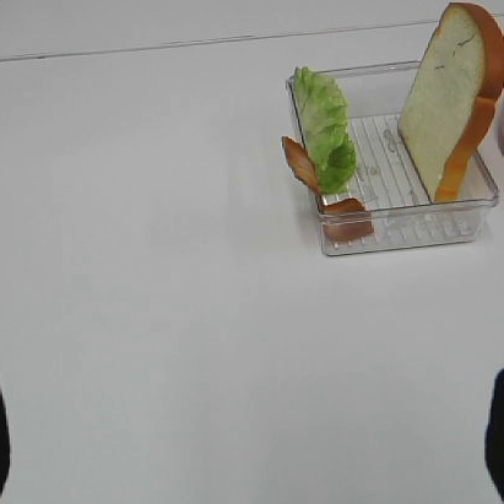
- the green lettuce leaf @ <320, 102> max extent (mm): 103
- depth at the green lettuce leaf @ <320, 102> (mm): 502
